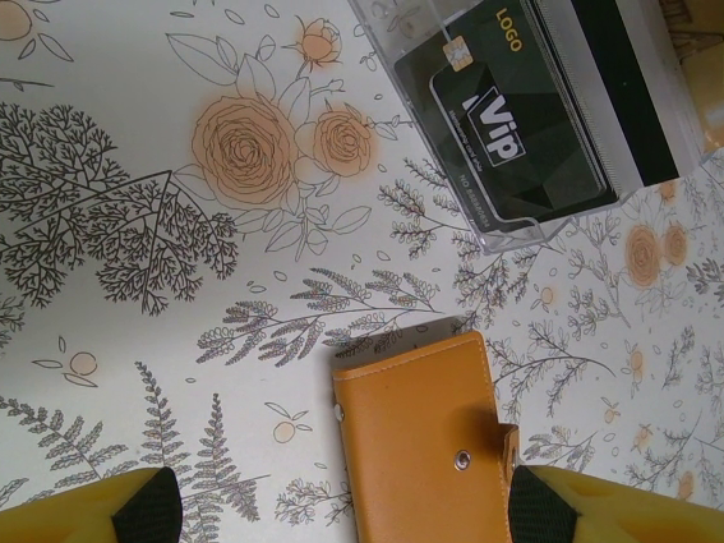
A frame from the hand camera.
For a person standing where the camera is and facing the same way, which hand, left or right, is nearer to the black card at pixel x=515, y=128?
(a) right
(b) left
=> (a) right
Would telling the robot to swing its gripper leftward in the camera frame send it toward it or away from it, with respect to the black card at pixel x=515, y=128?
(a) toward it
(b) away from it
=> (b) away from it
